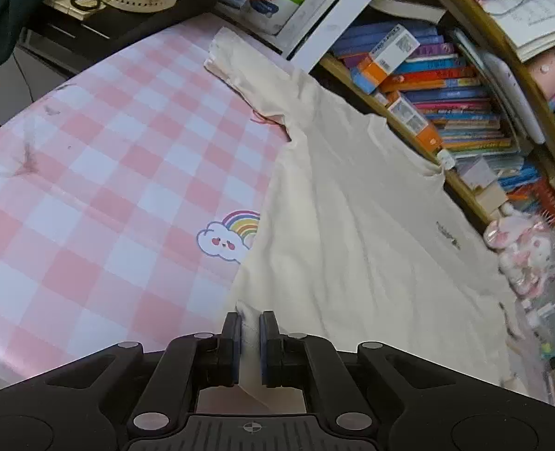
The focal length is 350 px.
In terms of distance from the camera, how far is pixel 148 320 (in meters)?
0.158

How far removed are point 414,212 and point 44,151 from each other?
1.484 ft

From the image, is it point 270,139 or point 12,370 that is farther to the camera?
point 270,139

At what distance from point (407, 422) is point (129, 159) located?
0.215m

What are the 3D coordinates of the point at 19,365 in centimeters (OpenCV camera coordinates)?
(-10.7, 5.9, 10.4)

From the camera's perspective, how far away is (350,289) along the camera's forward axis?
10.59 inches

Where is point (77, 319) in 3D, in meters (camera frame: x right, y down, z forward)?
(-0.091, 0.043, 0.134)

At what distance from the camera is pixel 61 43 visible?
0.264 metres

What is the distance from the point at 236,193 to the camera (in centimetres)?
25.8

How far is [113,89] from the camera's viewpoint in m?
0.240

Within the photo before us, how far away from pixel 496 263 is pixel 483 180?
0.199 meters

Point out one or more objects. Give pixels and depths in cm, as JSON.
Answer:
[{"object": "cream T-shirt", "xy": [350, 213], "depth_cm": 34.0}, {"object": "bookshelf", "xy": [485, 70], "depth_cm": 53.8}]

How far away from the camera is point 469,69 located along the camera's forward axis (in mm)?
581

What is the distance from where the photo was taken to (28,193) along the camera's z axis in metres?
0.149

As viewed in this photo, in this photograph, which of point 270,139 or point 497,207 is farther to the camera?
point 497,207

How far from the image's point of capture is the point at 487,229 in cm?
72.3

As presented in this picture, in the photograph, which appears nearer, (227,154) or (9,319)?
(9,319)
